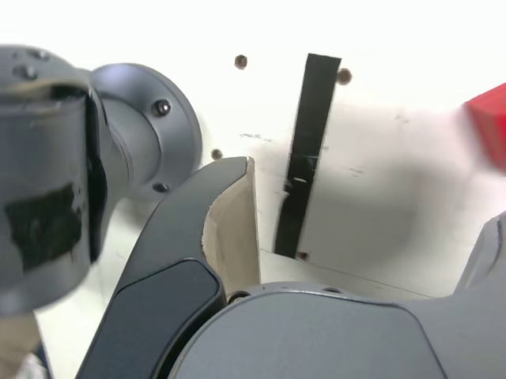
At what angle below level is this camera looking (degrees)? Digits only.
61
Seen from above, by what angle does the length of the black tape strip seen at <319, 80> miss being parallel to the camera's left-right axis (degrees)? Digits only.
83
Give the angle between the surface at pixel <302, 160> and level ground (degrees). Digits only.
0
